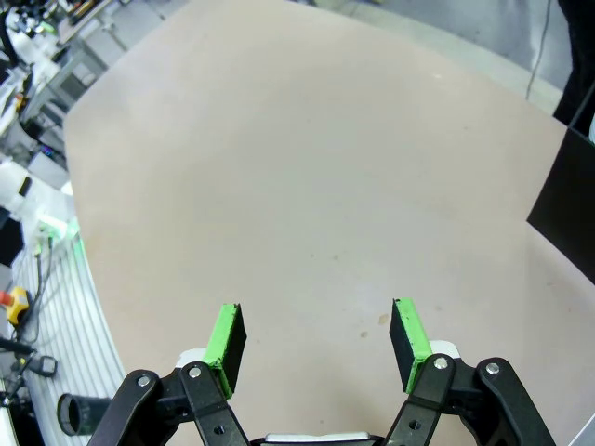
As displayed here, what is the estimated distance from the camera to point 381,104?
40.0 cm

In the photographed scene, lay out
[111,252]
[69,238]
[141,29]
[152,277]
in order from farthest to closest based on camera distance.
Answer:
1. [141,29]
2. [69,238]
3. [111,252]
4. [152,277]

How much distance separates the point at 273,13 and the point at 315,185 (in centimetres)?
45.0

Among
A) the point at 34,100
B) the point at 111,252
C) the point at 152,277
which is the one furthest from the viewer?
the point at 34,100

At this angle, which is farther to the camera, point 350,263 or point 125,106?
point 125,106

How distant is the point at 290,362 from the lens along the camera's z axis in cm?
31.1

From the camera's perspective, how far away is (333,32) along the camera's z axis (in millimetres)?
498

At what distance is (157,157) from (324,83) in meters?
0.290

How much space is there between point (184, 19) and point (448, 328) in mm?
924

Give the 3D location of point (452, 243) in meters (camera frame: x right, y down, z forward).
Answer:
(0.149, 0.013, 0.303)

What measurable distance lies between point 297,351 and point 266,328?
0.041 metres

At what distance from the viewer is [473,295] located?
27.7cm

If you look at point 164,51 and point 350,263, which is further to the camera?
point 164,51

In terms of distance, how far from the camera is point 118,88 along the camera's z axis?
709mm

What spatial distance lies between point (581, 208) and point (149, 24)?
160.14 inches

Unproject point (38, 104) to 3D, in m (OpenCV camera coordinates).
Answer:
(-1.603, -0.782, 1.556)

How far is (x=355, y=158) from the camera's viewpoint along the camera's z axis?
380mm

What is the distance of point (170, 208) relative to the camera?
455 mm

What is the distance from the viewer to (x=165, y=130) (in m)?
0.540

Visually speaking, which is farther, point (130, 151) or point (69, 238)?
point (69, 238)

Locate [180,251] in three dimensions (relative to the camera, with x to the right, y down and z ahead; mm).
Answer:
(-148, 26, 416)

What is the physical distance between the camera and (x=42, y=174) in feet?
6.149

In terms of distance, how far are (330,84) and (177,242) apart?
11.88 inches
